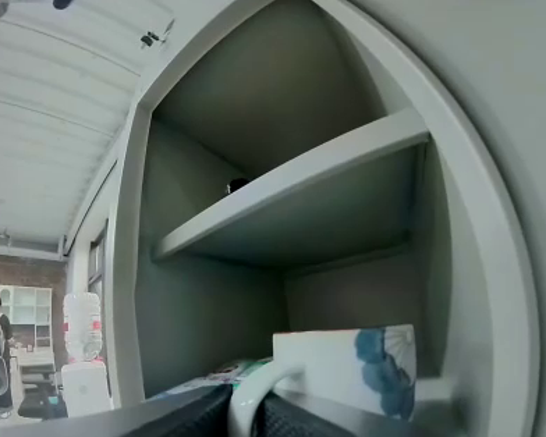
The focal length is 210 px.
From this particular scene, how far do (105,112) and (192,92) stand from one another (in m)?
2.034

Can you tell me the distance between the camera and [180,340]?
8.13 inches

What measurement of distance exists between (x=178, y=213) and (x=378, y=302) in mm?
398

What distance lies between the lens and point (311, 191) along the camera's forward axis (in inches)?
6.23

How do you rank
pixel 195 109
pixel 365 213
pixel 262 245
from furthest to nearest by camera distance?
pixel 195 109 > pixel 262 245 > pixel 365 213

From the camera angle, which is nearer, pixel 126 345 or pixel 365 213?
pixel 126 345

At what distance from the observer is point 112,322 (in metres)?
0.142

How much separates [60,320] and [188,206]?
433.8cm

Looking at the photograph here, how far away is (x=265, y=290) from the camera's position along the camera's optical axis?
0.409 metres

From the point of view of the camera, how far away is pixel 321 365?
88mm

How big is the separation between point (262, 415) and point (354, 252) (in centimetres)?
37.7

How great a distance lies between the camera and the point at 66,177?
6.258 feet

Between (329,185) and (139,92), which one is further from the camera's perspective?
(139,92)

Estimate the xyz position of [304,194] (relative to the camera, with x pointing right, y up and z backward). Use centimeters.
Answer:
(2.3, 1.8, -16.0)

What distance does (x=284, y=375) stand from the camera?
85mm

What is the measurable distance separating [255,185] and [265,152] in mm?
310

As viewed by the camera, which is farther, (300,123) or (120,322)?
(300,123)

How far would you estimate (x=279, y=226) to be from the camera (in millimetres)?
213

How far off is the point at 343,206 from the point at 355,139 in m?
0.075

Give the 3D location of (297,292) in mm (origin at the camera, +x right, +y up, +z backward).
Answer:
(60, -171, -470)

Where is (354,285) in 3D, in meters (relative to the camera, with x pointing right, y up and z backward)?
(0.174, -0.134, -0.415)

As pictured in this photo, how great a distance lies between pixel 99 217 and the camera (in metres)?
2.346

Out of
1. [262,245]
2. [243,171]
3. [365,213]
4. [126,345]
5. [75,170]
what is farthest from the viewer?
[75,170]
